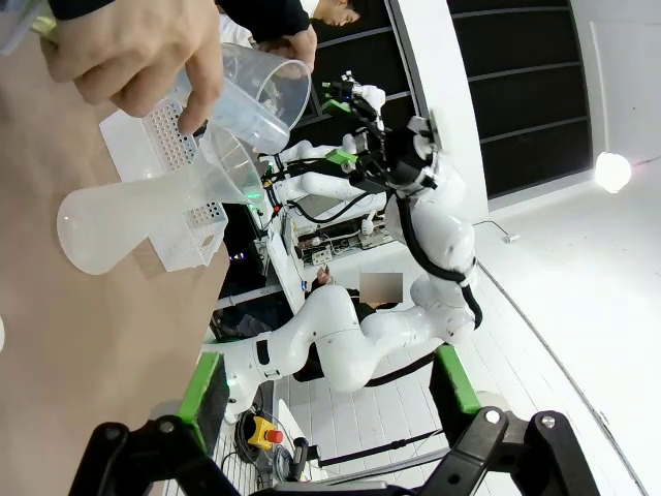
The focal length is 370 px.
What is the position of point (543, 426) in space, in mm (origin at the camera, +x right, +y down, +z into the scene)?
(62, 50, 88)

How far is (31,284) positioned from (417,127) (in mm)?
533

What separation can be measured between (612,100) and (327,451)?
503.5 cm

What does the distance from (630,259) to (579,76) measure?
2.698 m

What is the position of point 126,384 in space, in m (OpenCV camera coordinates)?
(-0.237, 0.152, 0.375)

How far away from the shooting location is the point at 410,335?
80.5 centimetres

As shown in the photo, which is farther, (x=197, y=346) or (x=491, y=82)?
(x=491, y=82)

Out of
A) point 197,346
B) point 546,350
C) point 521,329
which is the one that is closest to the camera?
point 197,346

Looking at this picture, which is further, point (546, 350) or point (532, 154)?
point (532, 154)

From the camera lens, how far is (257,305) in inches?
99.52

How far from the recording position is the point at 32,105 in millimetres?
306

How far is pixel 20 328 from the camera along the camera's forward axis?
9.55 inches

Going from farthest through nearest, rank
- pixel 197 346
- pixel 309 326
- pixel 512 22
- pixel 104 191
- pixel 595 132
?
pixel 595 132 > pixel 512 22 > pixel 309 326 > pixel 197 346 > pixel 104 191

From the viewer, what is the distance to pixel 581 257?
3.019 metres

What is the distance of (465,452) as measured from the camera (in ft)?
0.274

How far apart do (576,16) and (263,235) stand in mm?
4844

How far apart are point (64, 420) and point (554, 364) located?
277.1 cm

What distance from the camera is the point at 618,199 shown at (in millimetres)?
3544

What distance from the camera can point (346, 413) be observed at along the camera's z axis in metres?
2.646

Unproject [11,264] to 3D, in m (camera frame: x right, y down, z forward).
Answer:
(-0.288, 0.008, 0.251)

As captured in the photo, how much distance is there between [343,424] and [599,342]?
1994mm

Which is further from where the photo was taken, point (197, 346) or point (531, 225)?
point (531, 225)

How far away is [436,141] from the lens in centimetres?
52.4
